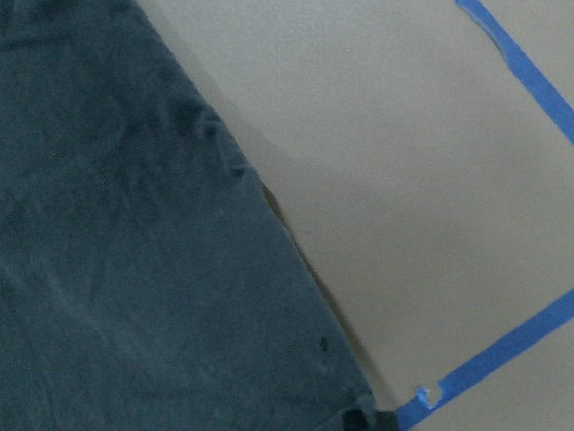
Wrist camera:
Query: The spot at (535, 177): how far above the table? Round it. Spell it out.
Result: zero inches
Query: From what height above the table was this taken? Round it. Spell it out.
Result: nine inches
